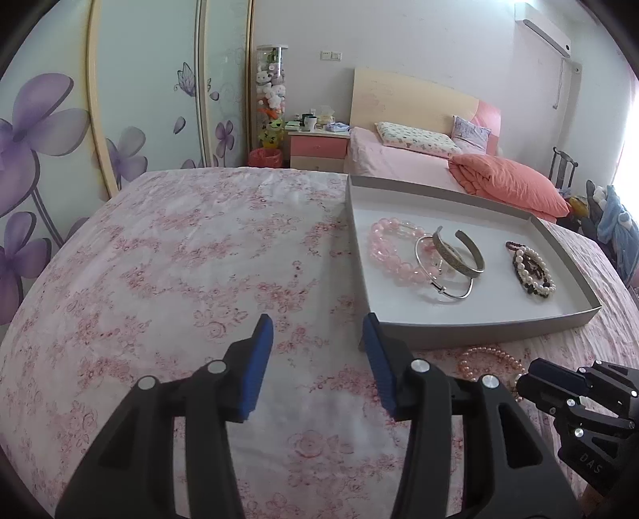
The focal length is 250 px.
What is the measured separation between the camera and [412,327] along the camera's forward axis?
129 millimetres

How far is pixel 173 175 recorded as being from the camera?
1.145 ft

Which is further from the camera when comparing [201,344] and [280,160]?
[280,160]

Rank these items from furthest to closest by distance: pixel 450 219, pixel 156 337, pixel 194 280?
1. pixel 450 219
2. pixel 194 280
3. pixel 156 337

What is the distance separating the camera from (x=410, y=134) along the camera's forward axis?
1.58 meters

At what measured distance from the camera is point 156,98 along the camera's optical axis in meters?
0.70

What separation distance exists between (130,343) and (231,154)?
5.989ft

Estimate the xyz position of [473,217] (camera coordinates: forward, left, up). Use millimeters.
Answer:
(292, -219, 60)

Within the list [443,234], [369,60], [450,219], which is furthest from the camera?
[369,60]

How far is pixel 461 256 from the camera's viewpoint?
0.22 m

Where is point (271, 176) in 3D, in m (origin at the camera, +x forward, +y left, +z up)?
(0.341, 0.069, 0.123)

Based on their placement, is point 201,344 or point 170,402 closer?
point 170,402

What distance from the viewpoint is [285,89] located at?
170.1cm

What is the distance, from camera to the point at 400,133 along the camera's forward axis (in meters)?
1.56

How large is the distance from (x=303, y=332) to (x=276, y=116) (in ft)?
6.58

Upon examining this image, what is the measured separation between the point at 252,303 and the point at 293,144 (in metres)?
1.81

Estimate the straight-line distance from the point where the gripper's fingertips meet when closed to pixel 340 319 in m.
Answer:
0.04

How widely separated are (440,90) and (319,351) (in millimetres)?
2328

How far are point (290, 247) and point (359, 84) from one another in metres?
2.01

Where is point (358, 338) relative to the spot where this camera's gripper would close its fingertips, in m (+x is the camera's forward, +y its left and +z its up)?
(0.028, -0.027, -0.018)

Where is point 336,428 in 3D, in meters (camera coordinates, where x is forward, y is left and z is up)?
(0.114, -0.010, -0.094)

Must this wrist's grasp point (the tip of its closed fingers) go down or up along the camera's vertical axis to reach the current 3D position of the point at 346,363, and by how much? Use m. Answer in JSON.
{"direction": "down", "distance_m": 0.031}

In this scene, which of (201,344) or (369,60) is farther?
(369,60)

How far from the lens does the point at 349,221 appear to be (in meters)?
0.24

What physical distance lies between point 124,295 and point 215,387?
0.556 ft

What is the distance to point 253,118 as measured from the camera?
70.35 inches

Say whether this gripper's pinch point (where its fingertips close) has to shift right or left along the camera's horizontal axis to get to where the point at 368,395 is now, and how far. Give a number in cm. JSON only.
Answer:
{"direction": "right", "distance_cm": 3.0}
